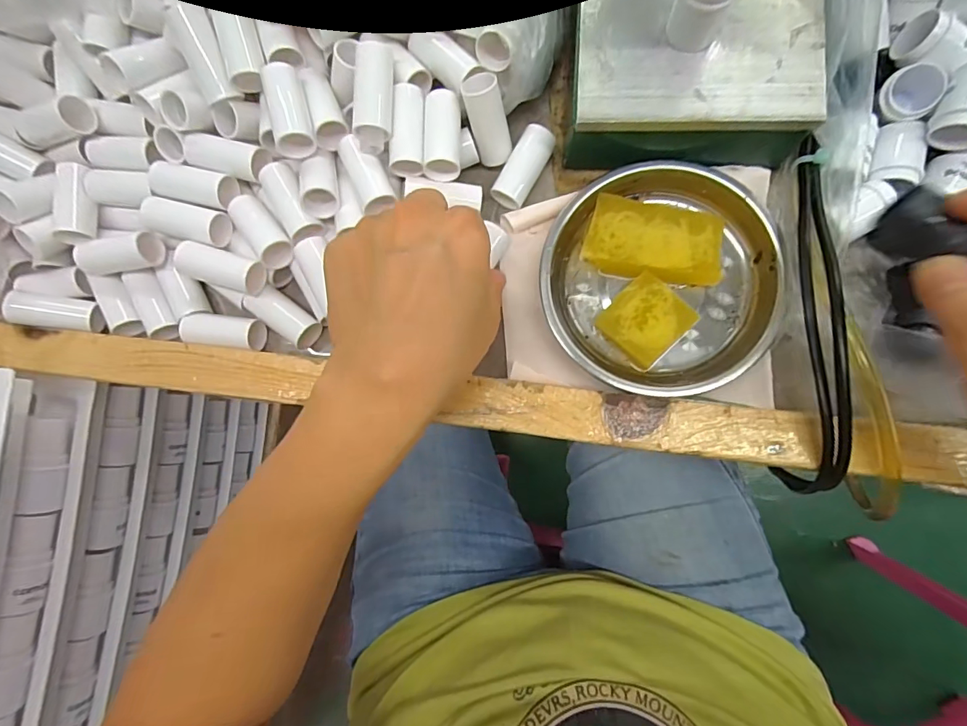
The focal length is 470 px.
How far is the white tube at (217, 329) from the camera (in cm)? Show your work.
Edges: (178, 325), (267, 336)
True span ≈ 5.6 cm
Apparent span = √((267 - 178)² + (336 - 325)²) = 90 px
Depth = focal length × true span / apparent span = 470 × 5.6 / 90 = 29.2 cm
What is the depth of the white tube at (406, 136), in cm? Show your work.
Edges: (407, 82), (405, 178)
True span ≈ 5.5 cm
Apparent span = √((407 - 405)² + (178 - 82)²) = 96 px
Depth = focal length × true span / apparent span = 470 × 5.5 / 96 = 26.9 cm
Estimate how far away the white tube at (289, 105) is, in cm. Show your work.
Edges: (277, 62), (299, 159)
True span ≈ 5.6 cm
Apparent span = √((299 - 277)² + (159 - 62)²) = 99 px
Depth = focal length × true span / apparent span = 470 × 5.6 / 99 = 26.6 cm
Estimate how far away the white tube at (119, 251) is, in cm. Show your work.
Edges: (73, 260), (165, 245)
True span ≈ 5.6 cm
Apparent span = √((165 - 73)² + (260 - 245)²) = 93 px
Depth = focal length × true span / apparent span = 470 × 5.6 / 93 = 28.3 cm
